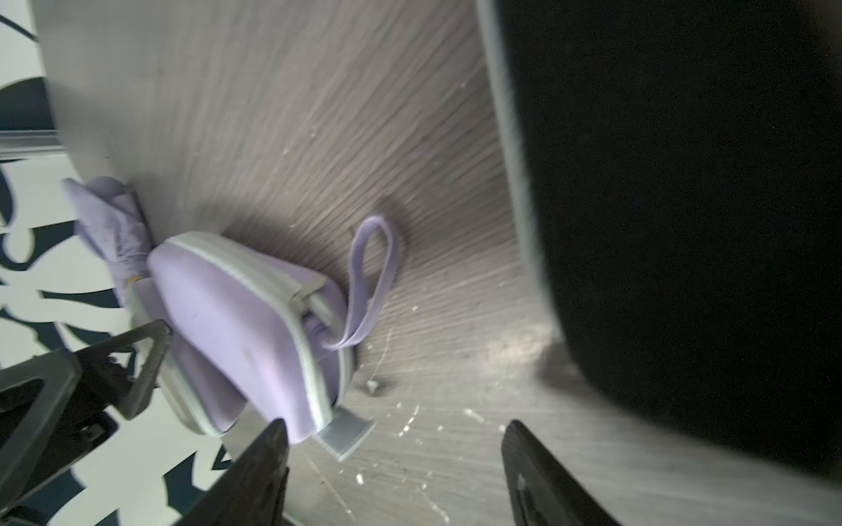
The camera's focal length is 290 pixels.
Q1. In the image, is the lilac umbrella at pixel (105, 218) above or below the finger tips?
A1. above

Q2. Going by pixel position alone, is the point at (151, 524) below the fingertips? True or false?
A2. true

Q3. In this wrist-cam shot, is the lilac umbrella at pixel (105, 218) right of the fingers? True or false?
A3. false

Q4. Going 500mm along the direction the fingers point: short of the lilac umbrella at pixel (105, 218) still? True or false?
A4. false

